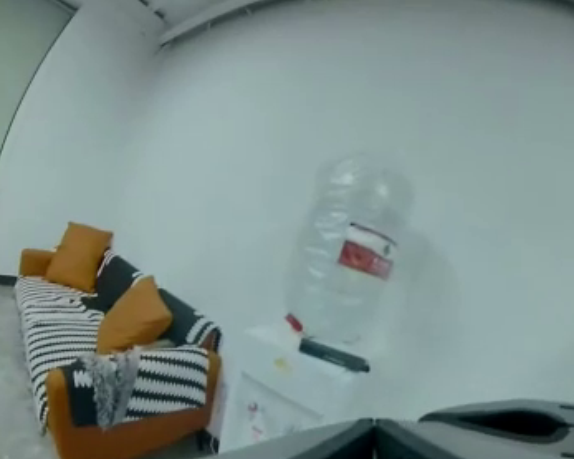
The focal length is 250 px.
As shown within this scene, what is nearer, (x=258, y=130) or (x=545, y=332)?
(x=545, y=332)

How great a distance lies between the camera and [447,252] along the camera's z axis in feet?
2.161

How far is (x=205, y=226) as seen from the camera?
1323mm

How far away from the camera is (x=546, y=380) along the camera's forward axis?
0.364m

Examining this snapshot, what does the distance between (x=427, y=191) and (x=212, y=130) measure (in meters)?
1.269

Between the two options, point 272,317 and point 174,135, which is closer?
point 272,317

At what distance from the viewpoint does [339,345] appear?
22.81 inches

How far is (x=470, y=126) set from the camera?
0.726m

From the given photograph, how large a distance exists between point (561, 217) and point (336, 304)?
750 mm

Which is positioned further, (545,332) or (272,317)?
(272,317)

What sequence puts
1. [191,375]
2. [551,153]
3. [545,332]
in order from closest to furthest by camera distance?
[545,332] < [551,153] < [191,375]

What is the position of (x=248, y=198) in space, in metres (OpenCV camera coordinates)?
(-0.171, -0.142, 1.200)

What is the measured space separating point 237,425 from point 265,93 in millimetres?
1474

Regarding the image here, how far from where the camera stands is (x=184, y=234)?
4.636 ft

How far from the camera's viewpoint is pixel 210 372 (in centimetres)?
97.8

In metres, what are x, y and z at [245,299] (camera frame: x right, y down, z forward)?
(-0.182, 0.284, 1.063)

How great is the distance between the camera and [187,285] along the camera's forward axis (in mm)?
1300

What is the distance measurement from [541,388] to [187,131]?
2.195 m

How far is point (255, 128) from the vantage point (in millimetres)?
1322

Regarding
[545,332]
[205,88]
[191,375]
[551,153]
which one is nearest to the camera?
[545,332]

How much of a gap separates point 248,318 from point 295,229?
0.415m

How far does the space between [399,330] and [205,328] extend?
33.02 inches

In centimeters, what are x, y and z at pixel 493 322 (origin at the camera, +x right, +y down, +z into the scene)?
(58.9, 24.8, 51.7)
